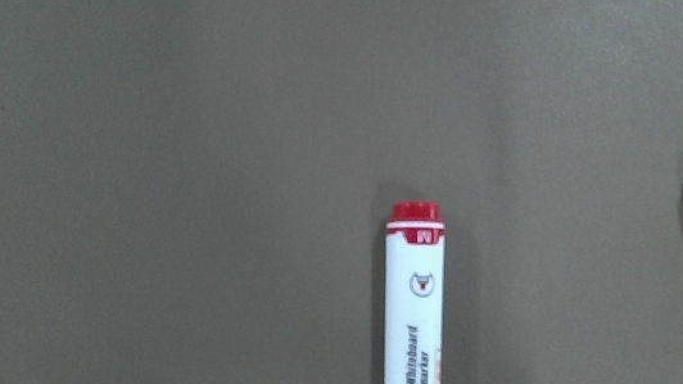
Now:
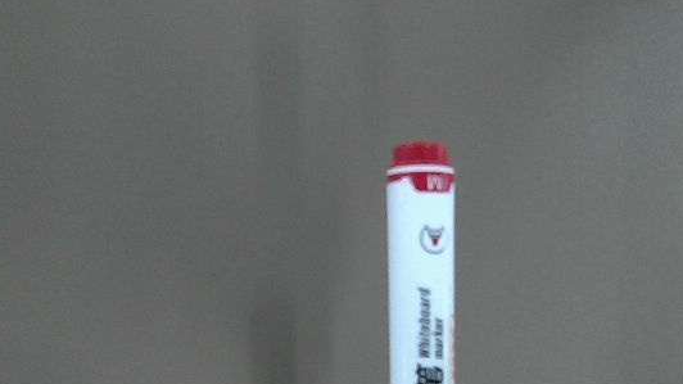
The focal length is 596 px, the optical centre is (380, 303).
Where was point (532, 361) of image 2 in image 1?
[459, 199]
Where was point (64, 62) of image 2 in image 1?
out of view
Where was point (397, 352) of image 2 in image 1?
moved
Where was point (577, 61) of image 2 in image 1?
out of view
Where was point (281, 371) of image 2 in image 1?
[109, 237]
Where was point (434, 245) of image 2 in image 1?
moved
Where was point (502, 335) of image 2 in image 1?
[415, 165]
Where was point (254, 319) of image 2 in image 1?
[65, 166]
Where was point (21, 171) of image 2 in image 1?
out of view
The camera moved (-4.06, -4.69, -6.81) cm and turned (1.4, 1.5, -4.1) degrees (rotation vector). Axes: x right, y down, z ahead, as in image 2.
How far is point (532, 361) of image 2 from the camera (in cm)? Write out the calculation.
Match in image 1: (459, 199)
Lens distortion: small
With the camera's turn undone = (459, 199) rotated by (-1.4, -1.5, 4.1) degrees = (450, 220)
Disparity in y = 220 - 361 = -141 px
Pixels from centre = 220 - 303 = -83 px
Depth = (focal length * move down - pixels from centre * move ahead) / disparity = (596 * (-4.69) - (-83) * (-6.81)) / (-141) = (-2795.24 - 565.23) / (-141) = -3360.47 / (-141) = 23.8 cm
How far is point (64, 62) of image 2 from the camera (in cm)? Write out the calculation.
Match in image 1: out of view, so can't triangulate
Depth by eye ≈ 22.9 cm
